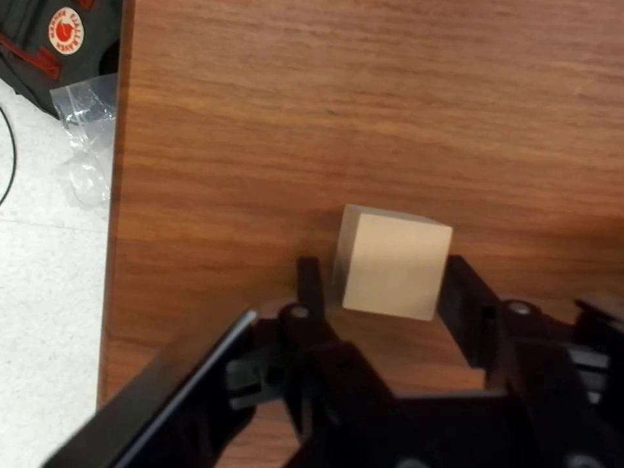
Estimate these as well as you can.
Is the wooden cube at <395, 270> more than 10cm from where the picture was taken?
yes
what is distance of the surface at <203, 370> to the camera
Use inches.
approximately 4.0in
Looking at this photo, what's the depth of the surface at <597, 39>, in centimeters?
approximately 16.9cm
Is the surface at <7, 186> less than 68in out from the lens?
yes
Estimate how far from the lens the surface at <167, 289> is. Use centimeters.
approximately 17.6cm
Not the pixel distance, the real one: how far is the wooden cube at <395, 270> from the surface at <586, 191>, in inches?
approximately 3.3in
